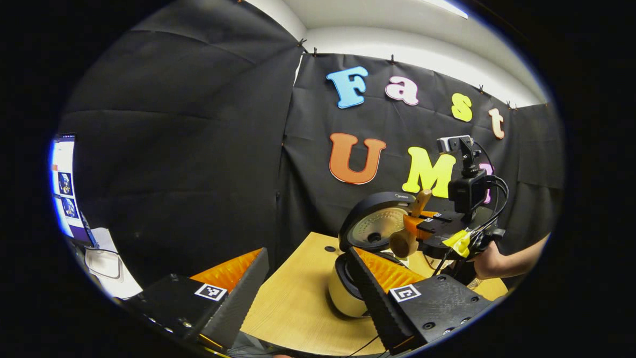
Operator: How far is the rice cooker seen at (348, 288) from where the picture was taken? Answer in cm. Just the number.
Robot: 31.5
Operator: Between the spot at (289, 253) and the bench seen at (294, 298), what's the distance? Answer in cm. Just the number.
Robot: 68.2
Operator: Which object has the greater depth, the spot at (342, 65) or the bench seen at (294, 298)?
Robot: spot at (342, 65)
Operator: distance camera the spot at (272, 231)
Answer in cm. Just the number.
Robot: 103.5
Operator: what is distance of the spot at (247, 290) to the camera
Answer in cm. Just the number.
Robot: 8.4
Operator: Please estimate how far the rice cooker seen at (348, 288) lies from the spot at (265, 258). Answer in cm. Just the number.
Robot: 29.8
Operator: Tell me by how much the spot at (265, 258) is farther from the camera than the spot at (403, 291). Answer in cm. Just the number.
Robot: 7.1
